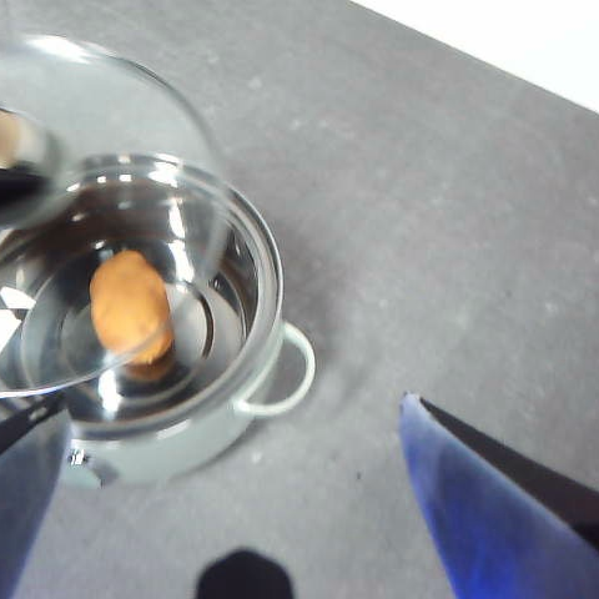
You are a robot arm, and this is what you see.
jaw tip to the lid at (80, 292) distance (centimeters)	38.1
jaw tip to the orange-brown potato at (130, 308) distance (centimeters)	30.2
